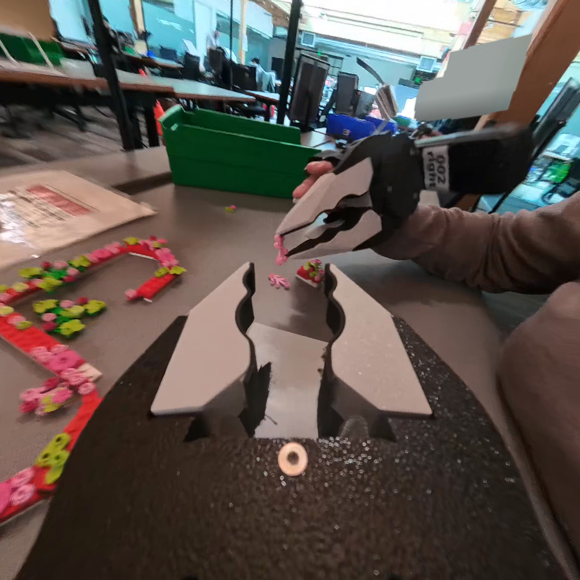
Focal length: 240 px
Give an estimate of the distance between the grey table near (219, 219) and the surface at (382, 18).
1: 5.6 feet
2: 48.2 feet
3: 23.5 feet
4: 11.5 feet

3: 23.5 feet

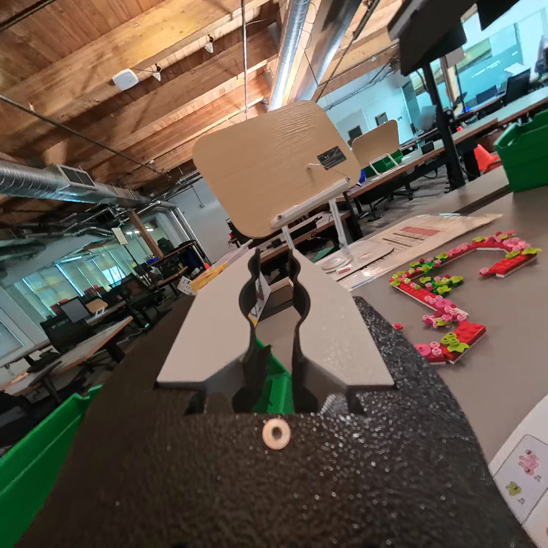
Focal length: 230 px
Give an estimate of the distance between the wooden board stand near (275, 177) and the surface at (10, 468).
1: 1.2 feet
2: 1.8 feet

2: 1.8 feet

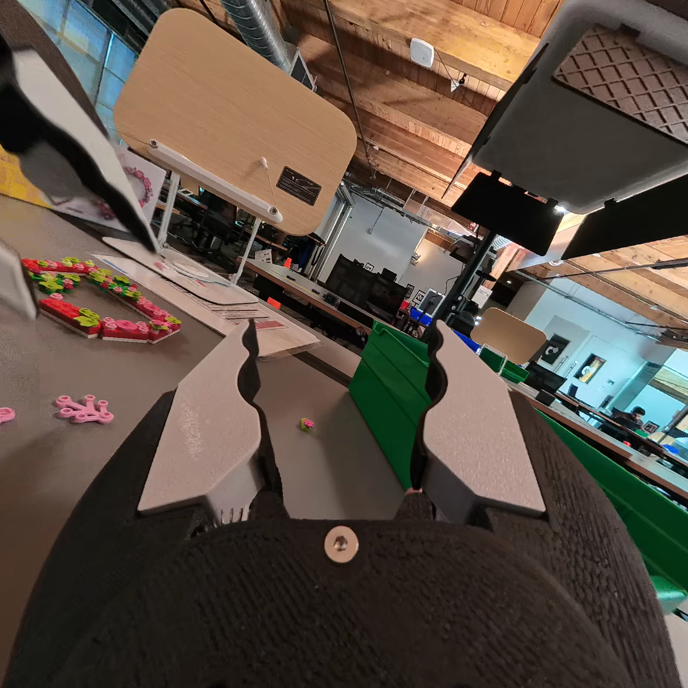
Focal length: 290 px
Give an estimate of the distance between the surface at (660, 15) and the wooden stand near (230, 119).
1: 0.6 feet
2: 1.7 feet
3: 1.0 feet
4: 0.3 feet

2: 1.7 feet

